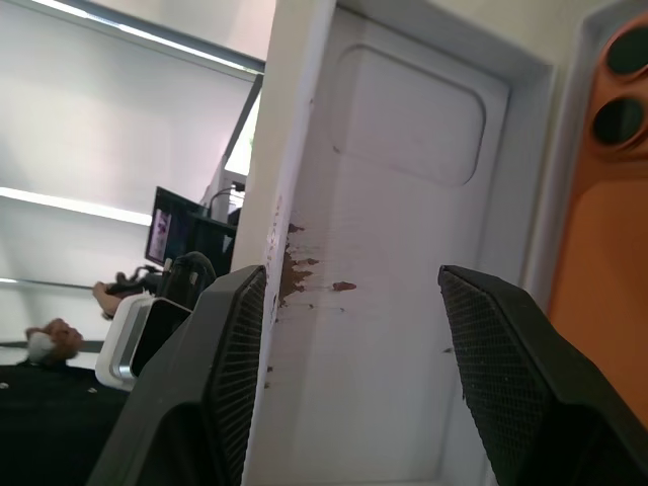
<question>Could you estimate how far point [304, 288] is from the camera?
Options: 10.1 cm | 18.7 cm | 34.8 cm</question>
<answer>18.7 cm</answer>
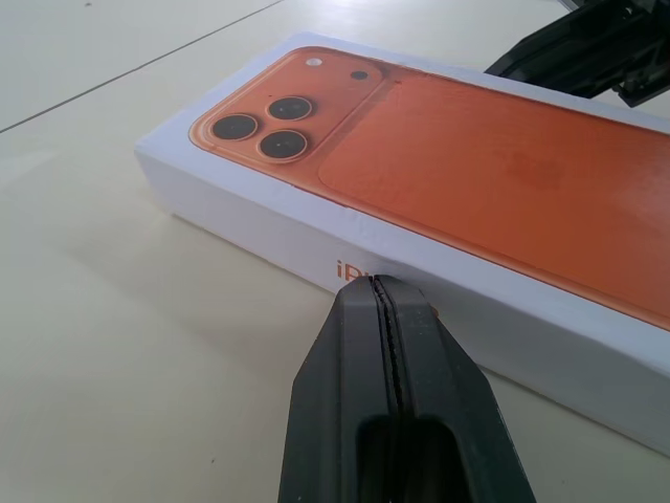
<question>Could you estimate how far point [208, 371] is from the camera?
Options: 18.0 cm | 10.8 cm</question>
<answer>10.8 cm</answer>
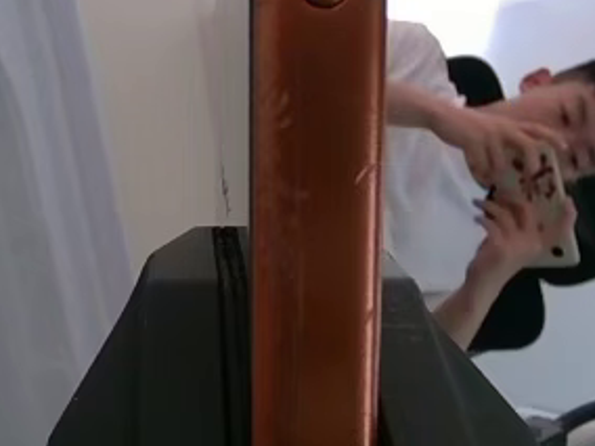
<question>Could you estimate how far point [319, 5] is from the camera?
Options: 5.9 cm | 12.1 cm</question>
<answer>5.9 cm</answer>
